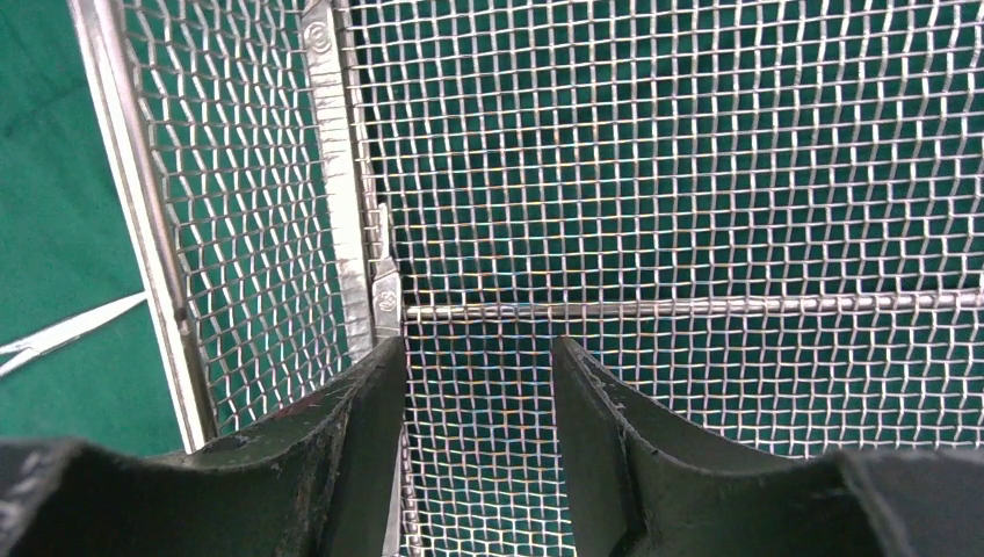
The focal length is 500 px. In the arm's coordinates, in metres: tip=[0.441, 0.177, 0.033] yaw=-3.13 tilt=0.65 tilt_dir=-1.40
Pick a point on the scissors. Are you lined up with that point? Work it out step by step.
Scissors: at (56, 335)
Spot straight below the gripper: (482, 342)
Gap right in the picture ≈ -0.159 m
Gap up in the picture ≈ -0.009 m
Picture right, in the arm's axes = (cos(yaw), sin(yaw)) = (cos(-3.13), sin(-3.13)) = (-1.000, -0.012)
Picture up, in the arm's axes = (-sin(yaw), cos(yaw)) = (0.012, -1.000)
Move = gap right × picture right + gap up × picture up = -0.159 × (-1.000, -0.012) + (-0.009) × (0.012, -1.000) = (0.159, 0.011) m
Goal = tip + move = (0.441, 0.177) + (0.159, 0.011) = (0.600, 0.188) m
Length of the move = √(0.159² + 0.011²) = 0.159 m
Lined up (within 0.02 m)? 0.159 ≥ 0.02, so no
